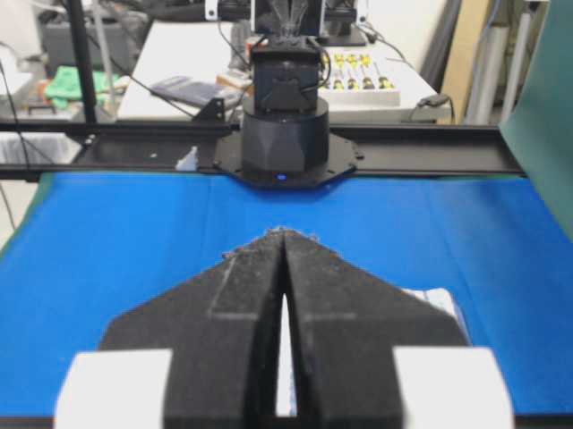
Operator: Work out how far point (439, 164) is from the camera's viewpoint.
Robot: Approximately 857 millimetres.
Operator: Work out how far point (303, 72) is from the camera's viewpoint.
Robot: Approximately 688 millimetres.
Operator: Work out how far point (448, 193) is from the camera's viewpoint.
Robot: Approximately 781 millimetres.
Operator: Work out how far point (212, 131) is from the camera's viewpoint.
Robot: Approximately 922 millimetres.
